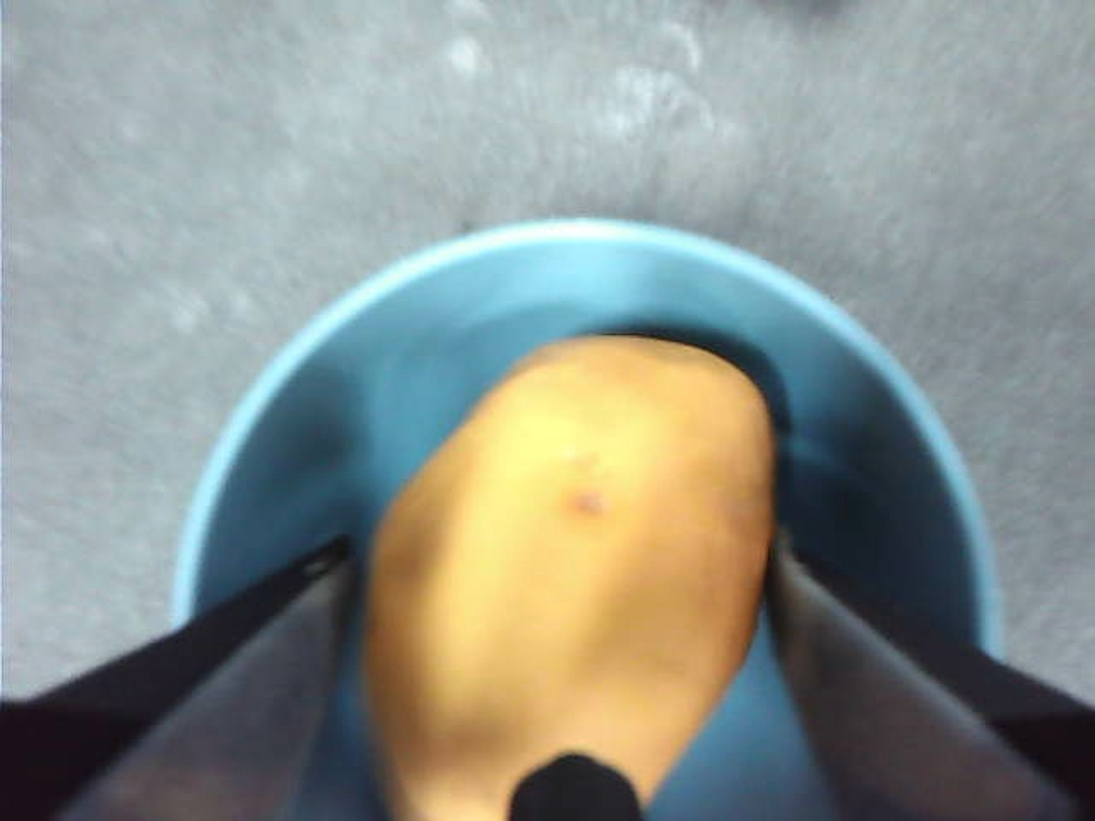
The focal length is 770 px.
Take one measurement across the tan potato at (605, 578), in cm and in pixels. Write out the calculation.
Physical span ≈ 6.0 cm
Edges: (368, 578), (763, 578)
Apparent span = 763 - 368 = 395 px
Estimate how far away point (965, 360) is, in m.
0.174
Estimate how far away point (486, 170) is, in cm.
18.3
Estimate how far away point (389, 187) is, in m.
0.183
